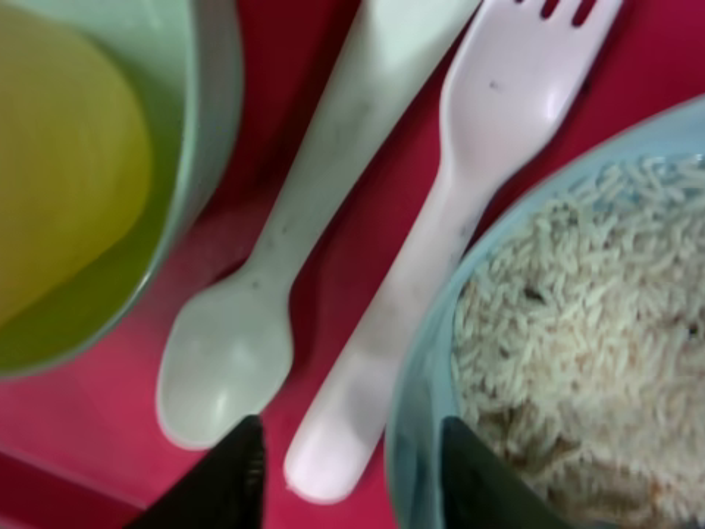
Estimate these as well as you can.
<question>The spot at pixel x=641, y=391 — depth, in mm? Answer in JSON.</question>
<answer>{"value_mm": 100}</answer>
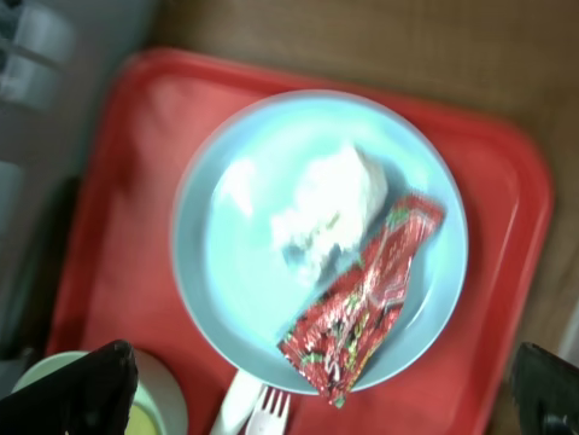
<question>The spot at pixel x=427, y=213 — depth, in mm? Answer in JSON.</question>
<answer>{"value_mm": 227}</answer>
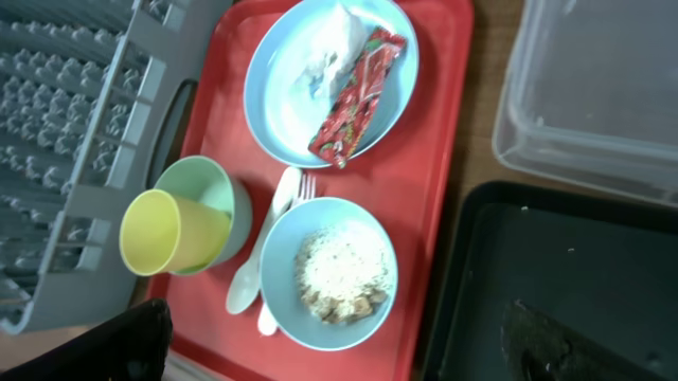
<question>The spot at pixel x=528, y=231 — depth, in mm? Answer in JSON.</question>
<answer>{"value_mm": 260}</answer>
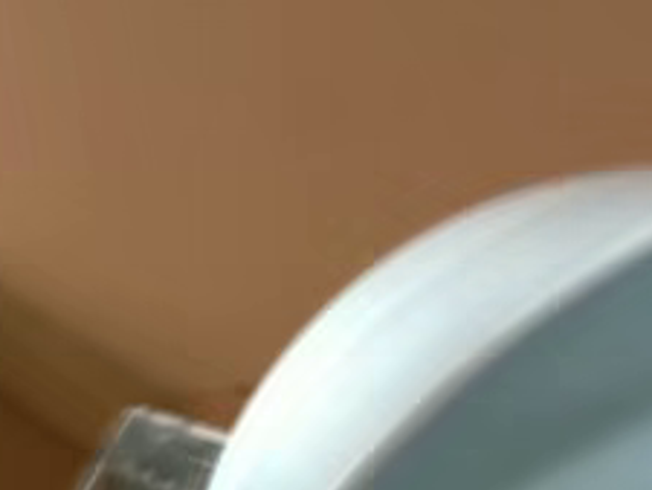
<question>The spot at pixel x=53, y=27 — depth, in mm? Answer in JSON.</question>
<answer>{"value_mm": 551}</answer>
